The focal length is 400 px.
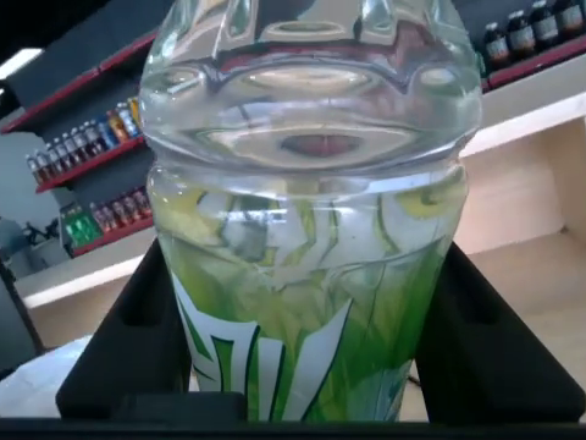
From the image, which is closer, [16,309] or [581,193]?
[581,193]

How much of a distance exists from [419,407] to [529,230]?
245mm

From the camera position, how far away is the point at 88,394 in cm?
6.3

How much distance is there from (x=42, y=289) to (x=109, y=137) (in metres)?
1.487

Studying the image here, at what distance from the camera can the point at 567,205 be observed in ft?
1.385

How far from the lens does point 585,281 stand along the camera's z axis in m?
0.380

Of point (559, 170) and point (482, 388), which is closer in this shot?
point (482, 388)

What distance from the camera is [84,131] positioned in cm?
185.5

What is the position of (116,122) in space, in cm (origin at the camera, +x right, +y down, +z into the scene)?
(-83.5, -46.0, 185.1)

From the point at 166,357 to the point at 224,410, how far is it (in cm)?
1.9

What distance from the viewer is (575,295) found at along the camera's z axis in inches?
14.64

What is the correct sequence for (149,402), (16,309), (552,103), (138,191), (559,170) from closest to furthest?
1. (149,402)
2. (552,103)
3. (559,170)
4. (16,309)
5. (138,191)

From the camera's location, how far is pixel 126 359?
70 millimetres

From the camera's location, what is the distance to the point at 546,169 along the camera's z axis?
430 millimetres

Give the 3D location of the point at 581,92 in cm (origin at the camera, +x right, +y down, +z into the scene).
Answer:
(22.4, -9.9, 32.4)

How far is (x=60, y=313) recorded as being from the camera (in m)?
0.611

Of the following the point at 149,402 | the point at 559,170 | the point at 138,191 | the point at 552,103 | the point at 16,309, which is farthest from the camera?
the point at 138,191

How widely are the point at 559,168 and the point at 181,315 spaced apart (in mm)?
431

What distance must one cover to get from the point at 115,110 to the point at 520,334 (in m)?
2.041

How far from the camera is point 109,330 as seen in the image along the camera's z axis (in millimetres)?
76

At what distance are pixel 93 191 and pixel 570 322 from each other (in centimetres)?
211.1

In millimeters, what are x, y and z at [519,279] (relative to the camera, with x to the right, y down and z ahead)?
(229, 60, 420)
